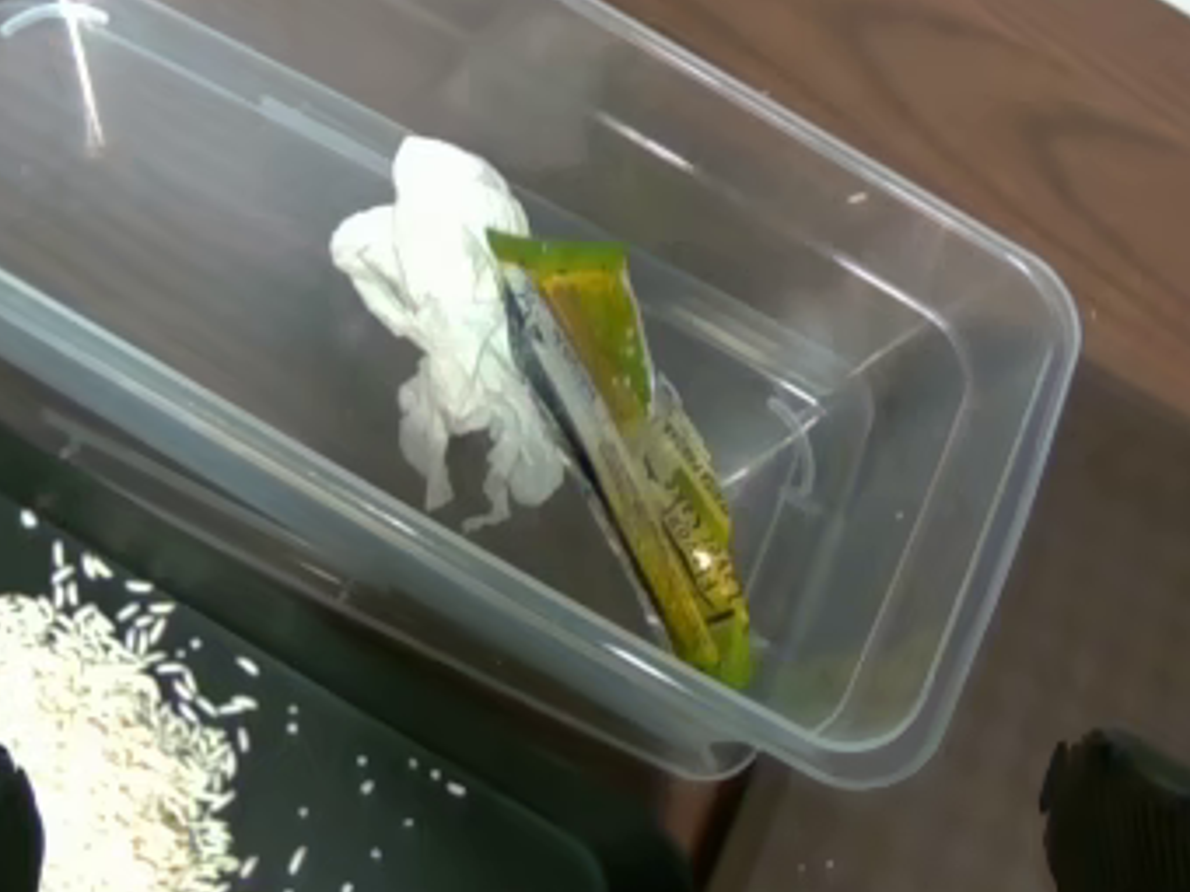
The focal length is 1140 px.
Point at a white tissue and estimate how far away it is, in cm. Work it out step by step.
Position in the image: (411, 257)
Edges: (399, 157), (524, 506)
Size in pixels = sqrt((524 - 399)**2 + (506 - 157)**2) = 371 px
Real size ~ 10.3 cm
Distance from the camera = focal length * real size / size in pixels = 1140 * 10.3 / 371 = 31.6 cm
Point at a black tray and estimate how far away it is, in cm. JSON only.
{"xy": [537, 855], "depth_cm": 29.8}
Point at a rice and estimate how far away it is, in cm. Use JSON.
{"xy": [54, 694], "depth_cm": 28.7}
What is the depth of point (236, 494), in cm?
30.3
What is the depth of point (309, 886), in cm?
28.4
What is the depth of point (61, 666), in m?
0.290
